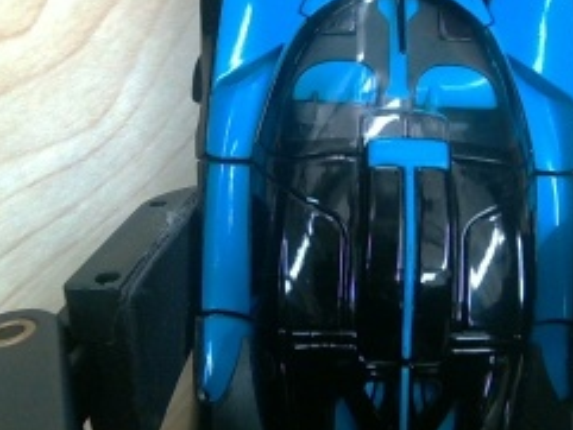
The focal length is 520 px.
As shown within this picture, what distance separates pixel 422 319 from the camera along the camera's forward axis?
0.066 metres

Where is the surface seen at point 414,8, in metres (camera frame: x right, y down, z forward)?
(0.019, -0.031, 0.075)

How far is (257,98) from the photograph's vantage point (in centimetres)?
7.8

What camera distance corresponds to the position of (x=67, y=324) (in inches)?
2.71

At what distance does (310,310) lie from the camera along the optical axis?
6.9 cm

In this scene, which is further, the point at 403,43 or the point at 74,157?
the point at 74,157

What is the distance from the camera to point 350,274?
0.223 feet

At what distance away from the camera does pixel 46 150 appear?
4.45 inches

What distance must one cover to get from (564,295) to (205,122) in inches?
2.39

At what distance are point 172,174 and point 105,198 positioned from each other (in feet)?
0.049

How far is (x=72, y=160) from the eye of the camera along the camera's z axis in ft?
0.369

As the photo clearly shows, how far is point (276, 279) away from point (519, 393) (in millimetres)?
37

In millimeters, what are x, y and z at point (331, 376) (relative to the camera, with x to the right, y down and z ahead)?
(6, 21, 69)

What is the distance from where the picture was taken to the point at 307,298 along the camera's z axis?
7.0 centimetres

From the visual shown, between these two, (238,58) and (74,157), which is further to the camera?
(74,157)

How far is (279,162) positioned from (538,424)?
0.053 m

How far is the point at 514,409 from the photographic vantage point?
70 millimetres

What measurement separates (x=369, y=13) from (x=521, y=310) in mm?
48

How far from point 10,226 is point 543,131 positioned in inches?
4.12

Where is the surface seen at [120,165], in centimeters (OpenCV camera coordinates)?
(-3.5, -1.1, 11.2)
